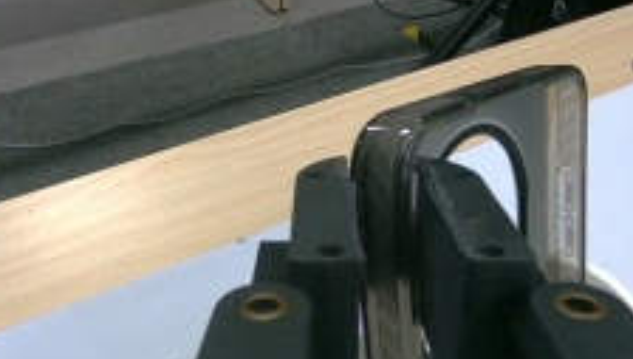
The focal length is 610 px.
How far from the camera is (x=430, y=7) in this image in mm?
1778

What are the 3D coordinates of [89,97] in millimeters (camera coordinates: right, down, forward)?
(-527, -191, 1426)

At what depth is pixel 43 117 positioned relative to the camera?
4.500ft

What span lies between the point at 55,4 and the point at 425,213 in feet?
6.111

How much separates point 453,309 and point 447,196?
0.019 metres

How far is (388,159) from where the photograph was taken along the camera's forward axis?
0.340 feet

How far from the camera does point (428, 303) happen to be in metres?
0.093

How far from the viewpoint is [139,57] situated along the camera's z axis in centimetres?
155.2

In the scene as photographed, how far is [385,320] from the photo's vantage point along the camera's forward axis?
0.347 ft

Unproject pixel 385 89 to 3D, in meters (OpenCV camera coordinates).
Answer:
(0.047, -0.062, 0.414)

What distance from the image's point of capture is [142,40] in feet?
5.254

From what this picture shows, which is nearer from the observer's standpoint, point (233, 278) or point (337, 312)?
point (337, 312)

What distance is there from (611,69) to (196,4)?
4.892 feet

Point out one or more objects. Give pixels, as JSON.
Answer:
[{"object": "case", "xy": [558, 179]}]

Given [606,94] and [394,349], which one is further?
[606,94]

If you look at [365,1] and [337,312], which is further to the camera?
[365,1]

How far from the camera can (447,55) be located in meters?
1.500

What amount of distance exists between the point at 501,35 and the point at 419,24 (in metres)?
0.250
